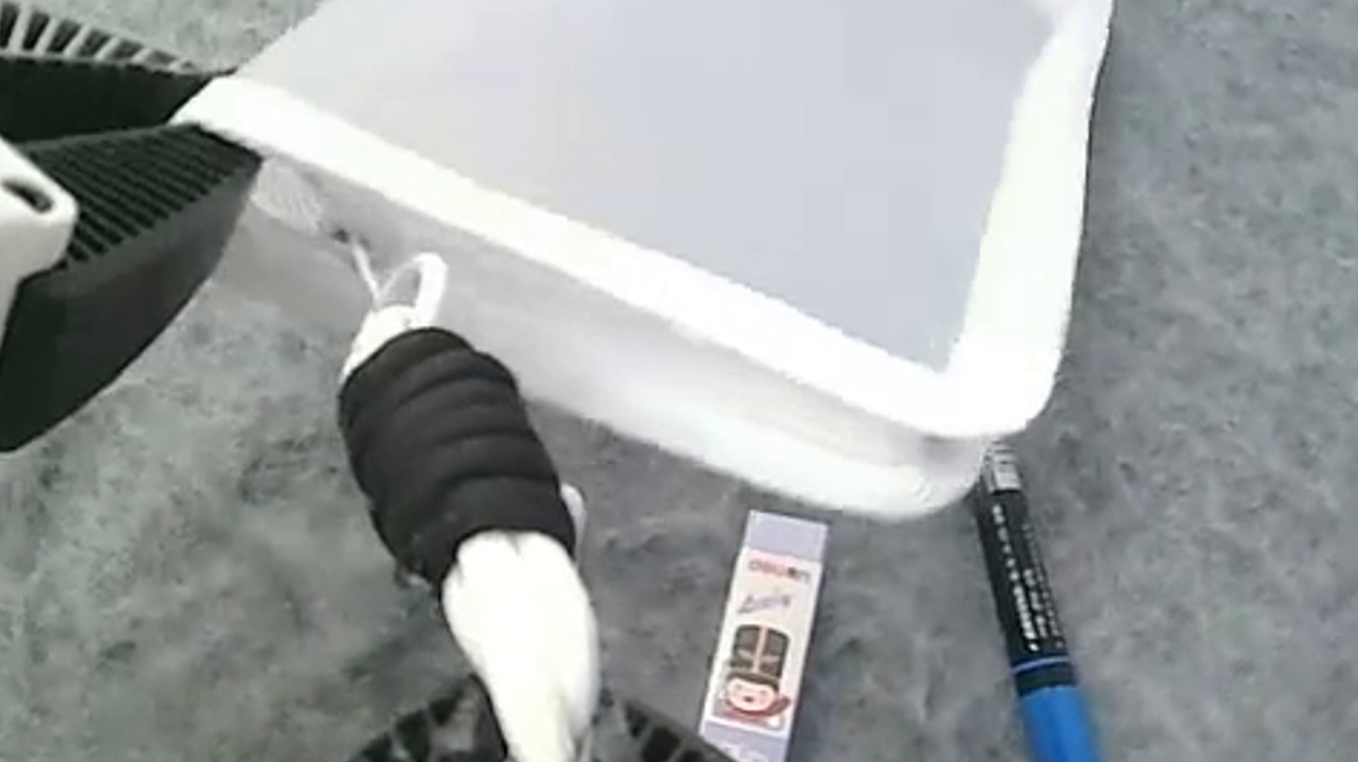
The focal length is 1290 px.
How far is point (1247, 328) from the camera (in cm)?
29.3
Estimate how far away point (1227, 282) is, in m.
0.30
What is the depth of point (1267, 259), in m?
0.30
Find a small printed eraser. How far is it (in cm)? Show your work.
Position in the image: (763, 640)
Edge pixels: (716, 638), (806, 657)
Size in the image = √((806 − 716)² + (657 − 638)²) = 92 px
True size ≈ 1.7 cm
Depth = focal length × true size / size in the image = 1290 × 1.7 / 92 = 23.8 cm
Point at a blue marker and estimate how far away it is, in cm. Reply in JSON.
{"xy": [1050, 709], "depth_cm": 24.0}
